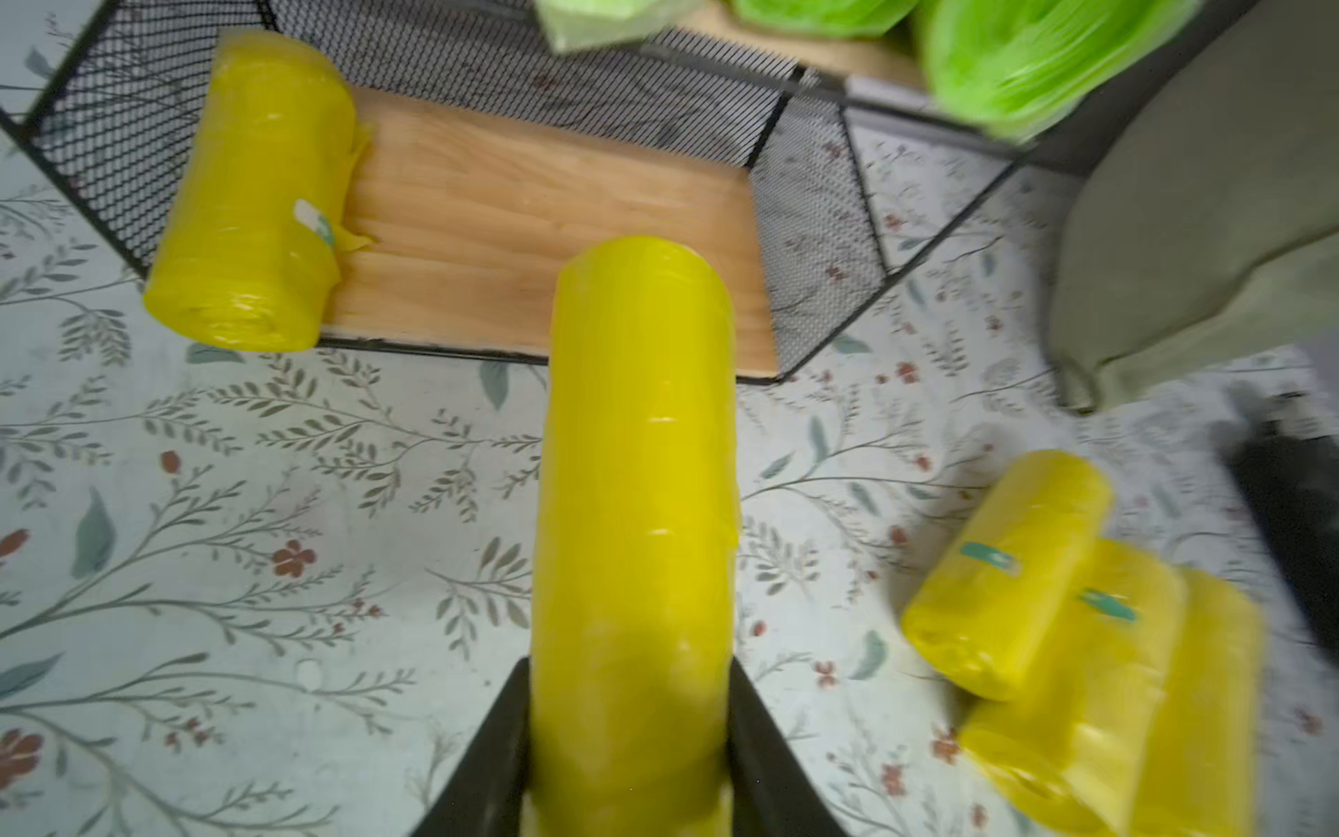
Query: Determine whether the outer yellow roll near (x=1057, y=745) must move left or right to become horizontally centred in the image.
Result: left
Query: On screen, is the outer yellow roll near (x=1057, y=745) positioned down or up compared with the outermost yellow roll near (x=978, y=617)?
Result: down
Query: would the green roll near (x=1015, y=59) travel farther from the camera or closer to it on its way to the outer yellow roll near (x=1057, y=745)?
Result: farther
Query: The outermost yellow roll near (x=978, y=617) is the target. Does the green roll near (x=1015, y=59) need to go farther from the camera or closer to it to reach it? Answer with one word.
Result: farther
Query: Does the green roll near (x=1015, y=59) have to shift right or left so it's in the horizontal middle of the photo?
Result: left
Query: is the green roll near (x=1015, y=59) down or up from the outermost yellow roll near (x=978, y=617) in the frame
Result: up
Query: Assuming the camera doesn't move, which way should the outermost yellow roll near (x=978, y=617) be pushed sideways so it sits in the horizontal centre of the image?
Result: left
